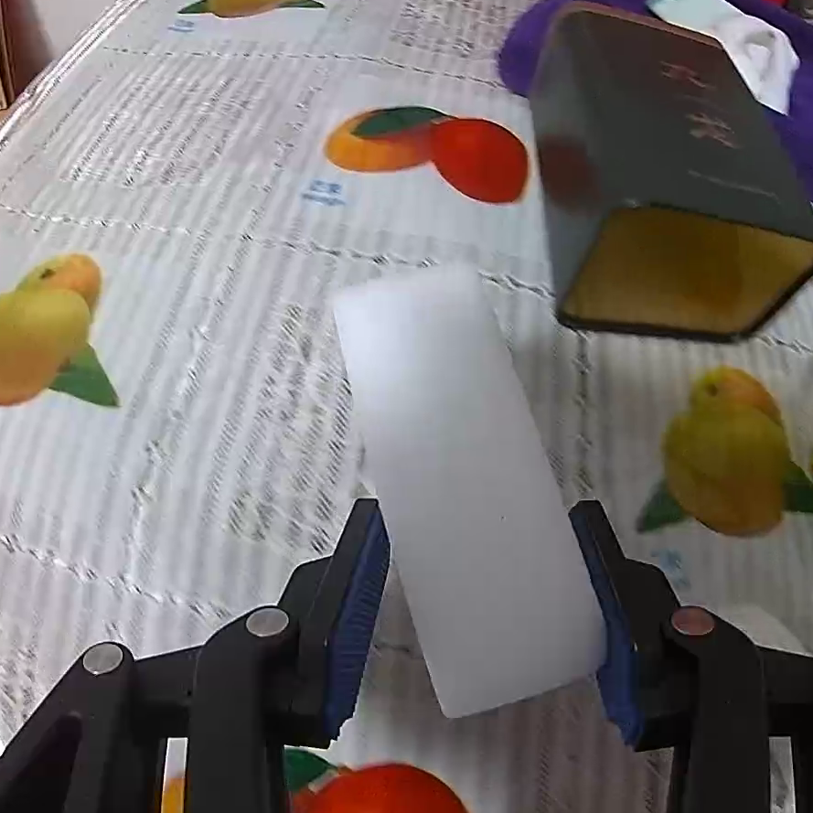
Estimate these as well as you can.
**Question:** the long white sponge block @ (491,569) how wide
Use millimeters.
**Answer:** About 29 millimeters across.

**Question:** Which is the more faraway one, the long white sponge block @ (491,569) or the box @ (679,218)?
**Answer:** That's the box.

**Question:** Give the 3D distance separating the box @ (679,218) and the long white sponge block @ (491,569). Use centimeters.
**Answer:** About 10.2 centimeters apart.

